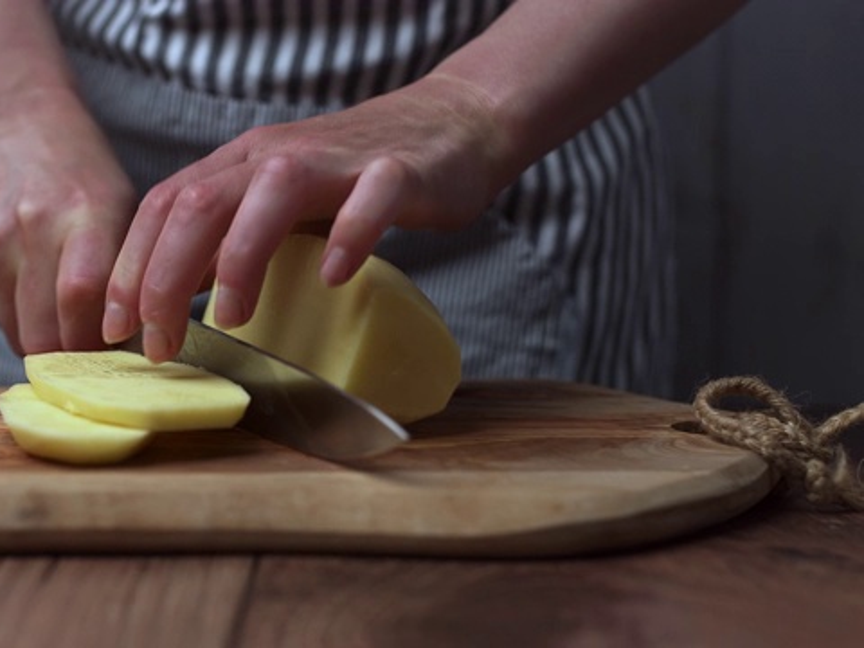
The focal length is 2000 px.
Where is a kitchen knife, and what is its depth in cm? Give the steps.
Position in the image: (288, 400)
Endpoints: (137, 335), (386, 450)
Apparent size = √((386 - 137)² + (450 - 335)²) = 274 px
Real size ≈ 10.1 cm
Depth = focal length · real size / apparent size = 2000 · 10.1 / 274 = 73.7 cm
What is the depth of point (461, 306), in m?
1.031
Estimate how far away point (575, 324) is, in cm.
104.8
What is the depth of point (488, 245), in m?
1.019
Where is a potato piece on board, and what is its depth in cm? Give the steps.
Position in the image: (355, 332)
Endpoints: (213, 290), (458, 382)
Apparent size = √((458 - 213)² + (382 - 290)²) = 262 px
Real size ≈ 10.4 cm
Depth = focal length · real size / apparent size = 2000 · 10.4 / 262 = 79.4 cm
